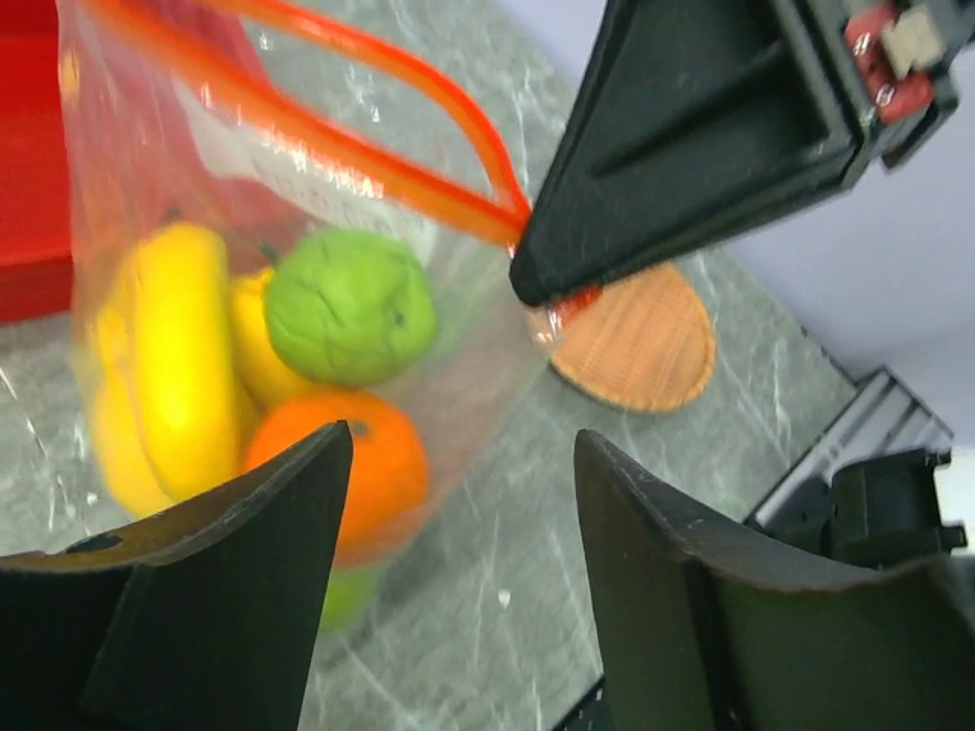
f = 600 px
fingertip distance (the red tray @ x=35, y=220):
0.394 metres.
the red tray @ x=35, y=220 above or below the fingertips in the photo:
Above.
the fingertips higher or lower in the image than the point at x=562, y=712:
Higher.
